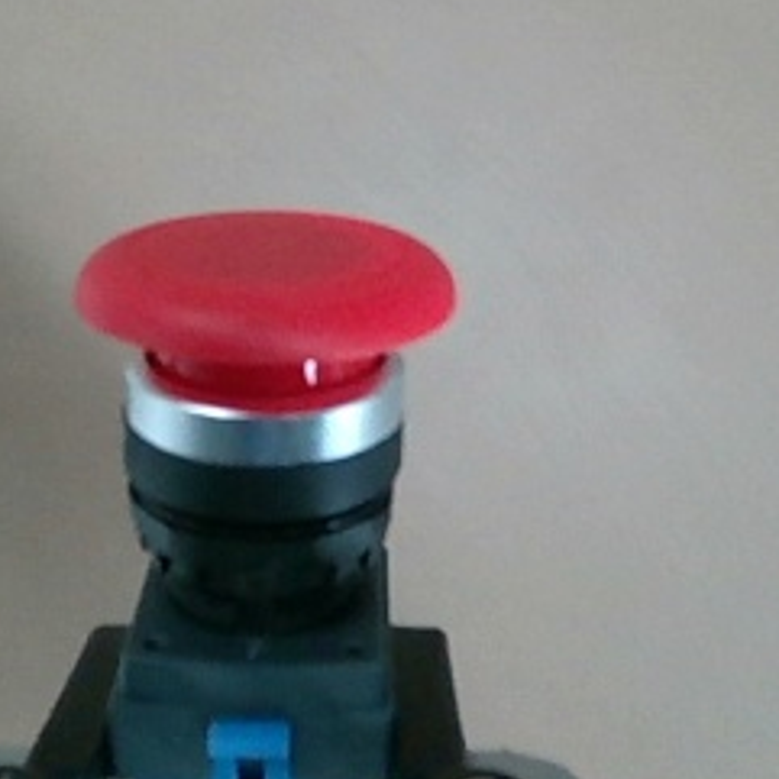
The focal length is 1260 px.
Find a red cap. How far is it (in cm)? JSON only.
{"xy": [260, 311], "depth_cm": 12.0}
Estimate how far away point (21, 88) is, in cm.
45.4
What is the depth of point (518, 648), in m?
0.47
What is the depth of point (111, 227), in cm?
45.7
